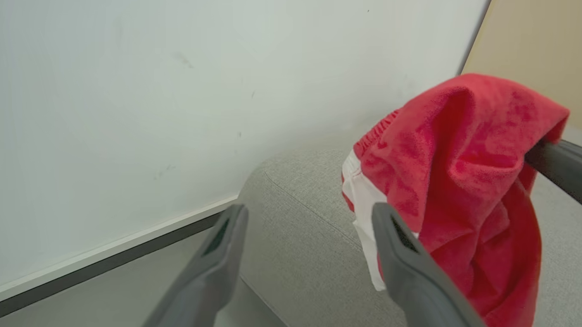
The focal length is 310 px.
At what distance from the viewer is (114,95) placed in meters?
0.548

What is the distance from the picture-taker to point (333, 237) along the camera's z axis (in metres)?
0.418

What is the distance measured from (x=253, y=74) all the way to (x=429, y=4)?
30.93 inches

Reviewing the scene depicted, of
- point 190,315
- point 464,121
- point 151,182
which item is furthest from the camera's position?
point 151,182

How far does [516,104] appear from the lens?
0.516 ft

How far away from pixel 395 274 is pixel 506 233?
165mm

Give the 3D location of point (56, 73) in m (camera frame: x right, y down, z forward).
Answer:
(-0.351, -0.135, 0.477)

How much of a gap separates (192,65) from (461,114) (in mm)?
571

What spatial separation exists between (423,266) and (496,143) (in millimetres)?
116

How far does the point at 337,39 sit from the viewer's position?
87.5 centimetres

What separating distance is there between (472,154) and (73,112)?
578 millimetres

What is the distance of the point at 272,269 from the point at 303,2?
1.970ft

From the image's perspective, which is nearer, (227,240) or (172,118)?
(227,240)

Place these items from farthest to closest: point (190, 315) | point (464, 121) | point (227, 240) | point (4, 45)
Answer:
point (4, 45), point (464, 121), point (227, 240), point (190, 315)

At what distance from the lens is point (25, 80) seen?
453mm

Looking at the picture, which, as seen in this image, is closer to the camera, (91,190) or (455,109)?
(455,109)

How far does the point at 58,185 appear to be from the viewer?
1.785 ft

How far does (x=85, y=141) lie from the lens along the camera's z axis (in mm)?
545

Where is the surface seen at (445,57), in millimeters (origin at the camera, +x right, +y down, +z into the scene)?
(703, -481, 1407)

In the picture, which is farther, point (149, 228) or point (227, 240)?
point (149, 228)

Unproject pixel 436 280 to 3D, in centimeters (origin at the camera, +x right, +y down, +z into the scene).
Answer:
(3.5, 2.8, 7.0)

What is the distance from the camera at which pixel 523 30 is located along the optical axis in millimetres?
1079

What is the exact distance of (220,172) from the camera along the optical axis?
2.610 ft
